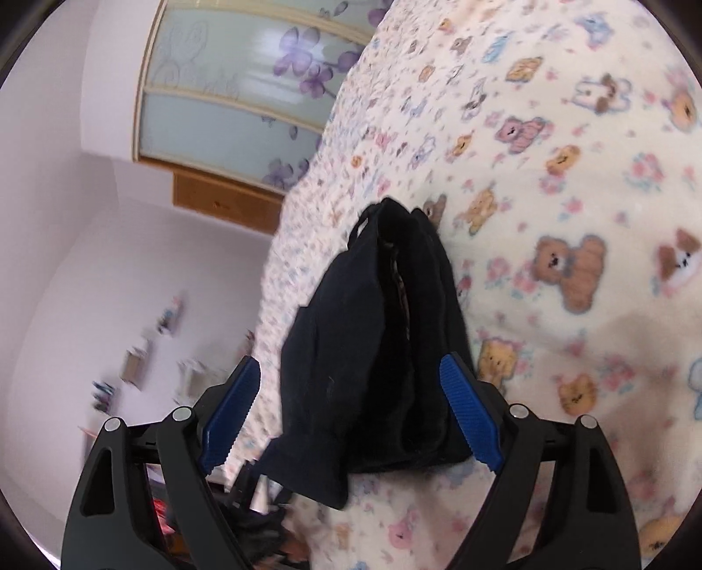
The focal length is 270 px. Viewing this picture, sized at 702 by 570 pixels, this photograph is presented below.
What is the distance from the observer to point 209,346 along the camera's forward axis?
2.33 metres

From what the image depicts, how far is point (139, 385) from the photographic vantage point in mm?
1727

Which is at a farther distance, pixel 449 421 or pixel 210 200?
pixel 210 200

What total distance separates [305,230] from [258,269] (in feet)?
8.36

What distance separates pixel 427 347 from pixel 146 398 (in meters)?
2.57

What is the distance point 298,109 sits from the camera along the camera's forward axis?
1.79 m

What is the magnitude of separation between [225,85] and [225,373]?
235.5 centimetres

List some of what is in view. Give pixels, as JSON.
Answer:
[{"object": "pants", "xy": [377, 342]}]

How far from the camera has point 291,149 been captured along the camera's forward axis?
6.837 feet

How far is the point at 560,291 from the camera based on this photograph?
9.6 centimetres

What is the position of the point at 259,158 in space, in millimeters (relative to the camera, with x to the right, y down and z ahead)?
(-816, -1133, 2136)

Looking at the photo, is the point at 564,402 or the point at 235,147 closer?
the point at 564,402

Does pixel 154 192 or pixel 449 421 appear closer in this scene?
pixel 449 421

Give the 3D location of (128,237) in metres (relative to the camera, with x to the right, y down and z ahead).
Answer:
(-2.716, -0.586, 2.440)

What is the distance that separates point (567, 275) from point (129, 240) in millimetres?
3675

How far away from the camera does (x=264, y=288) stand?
108.9 cm

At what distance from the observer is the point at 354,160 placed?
46.0 centimetres

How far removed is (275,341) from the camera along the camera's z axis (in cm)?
76.4
